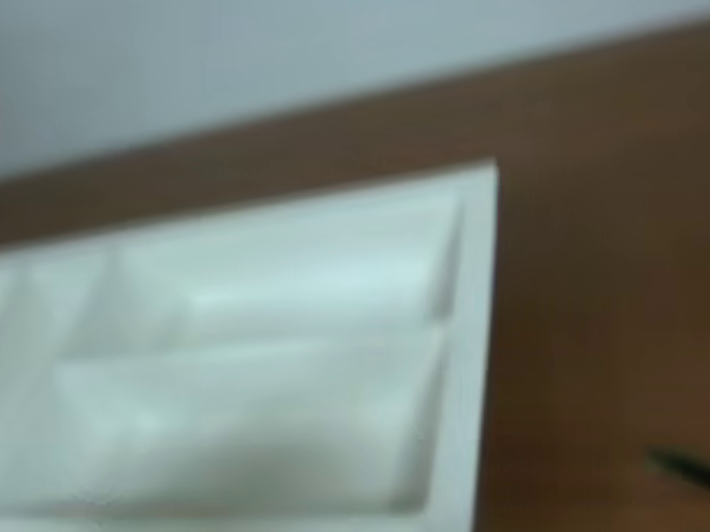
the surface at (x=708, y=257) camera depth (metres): 0.39
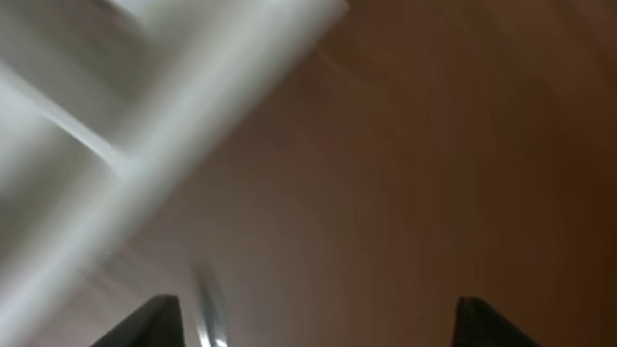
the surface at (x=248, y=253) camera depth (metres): 0.31
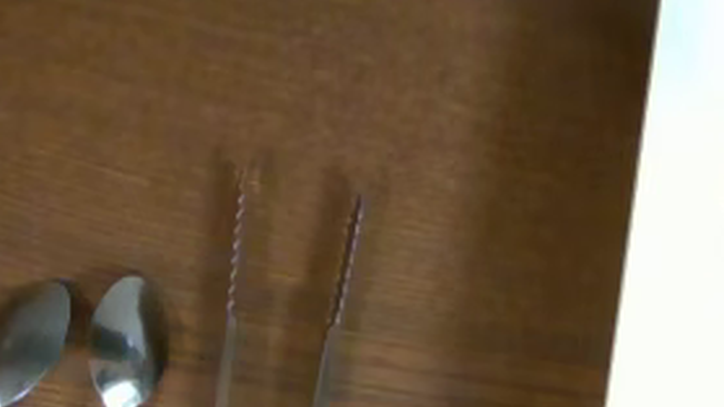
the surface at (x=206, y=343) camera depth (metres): 0.29
